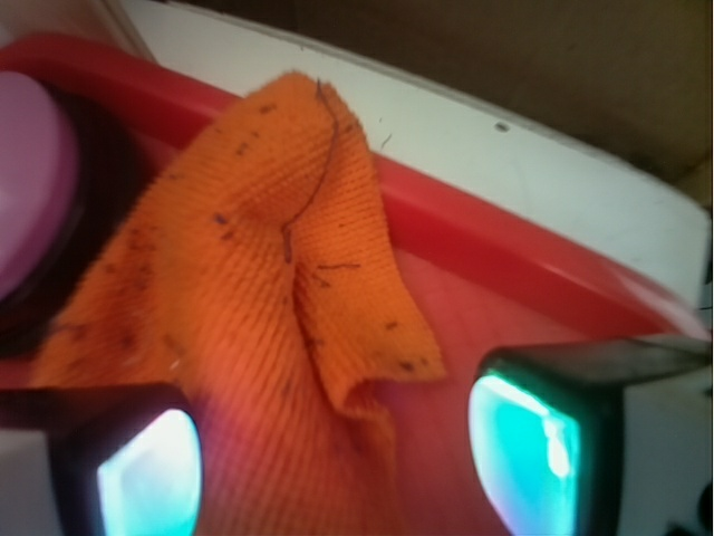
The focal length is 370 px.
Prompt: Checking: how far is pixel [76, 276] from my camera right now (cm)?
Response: I'd say 9.2 centimetres.

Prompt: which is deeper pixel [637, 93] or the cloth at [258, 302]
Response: That would be pixel [637, 93].

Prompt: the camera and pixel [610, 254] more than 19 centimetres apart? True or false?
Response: false

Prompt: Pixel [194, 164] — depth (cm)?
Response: Roughly 8.7 centimetres from the viewpoint.

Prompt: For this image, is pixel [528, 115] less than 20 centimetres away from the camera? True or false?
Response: true

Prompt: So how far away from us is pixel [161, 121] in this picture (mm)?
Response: I'd estimate 112 millimetres.

